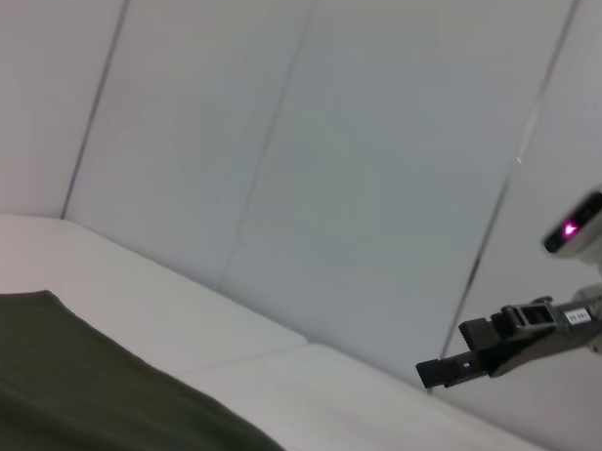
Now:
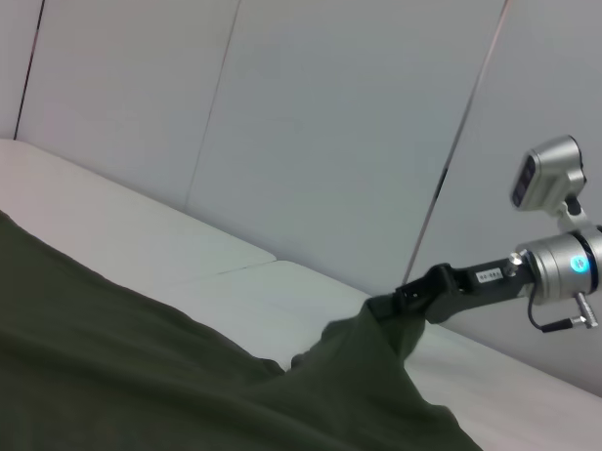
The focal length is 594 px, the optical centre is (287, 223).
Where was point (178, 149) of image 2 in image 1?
[216, 232]
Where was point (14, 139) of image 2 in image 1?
[61, 218]
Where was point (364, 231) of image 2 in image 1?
[395, 318]
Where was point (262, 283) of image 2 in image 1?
[295, 369]
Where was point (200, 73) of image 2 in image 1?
[240, 162]
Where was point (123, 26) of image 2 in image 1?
[170, 118]
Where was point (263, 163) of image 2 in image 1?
[297, 247]
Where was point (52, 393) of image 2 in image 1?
out of view
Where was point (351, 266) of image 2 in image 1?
[383, 352]
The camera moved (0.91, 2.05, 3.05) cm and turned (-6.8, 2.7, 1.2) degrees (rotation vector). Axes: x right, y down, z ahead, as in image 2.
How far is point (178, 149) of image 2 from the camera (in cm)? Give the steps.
In image 1: (216, 232)
Lens distortion: small
With the camera's turn undone = (216, 232) rotated by (6.8, -2.7, -1.2) degrees = (186, 163)
Disparity in y = 163 - 149 = 14 px
Pixels from centre = 163 - 223 = -60 px
Depth = (focal length · move down - pixels from centre · move ahead) / disparity = (594 · 2.05 - (-60) · 3.05) / 14 = (1217.7 - (-183)) / 14 = 1400.7 / 14 = 100.0 cm
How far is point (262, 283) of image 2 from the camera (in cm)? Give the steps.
In image 1: (295, 369)
Lens distortion: small
With the camera's turn undone = (295, 369) rotated by (6.8, -2.7, -1.2) degrees = (269, 296)
Disparity in y = 296 - 283 = 13 px
Pixels from centre = 296 - 223 = 73 px
Depth = (focal length · move down - pixels from centre · move ahead) / disparity = (594 · 2.05 - 73 · 3.05) / 13 = (1217.7 - 222.65) / 13 = 995.05 / 13 = 76.5 cm
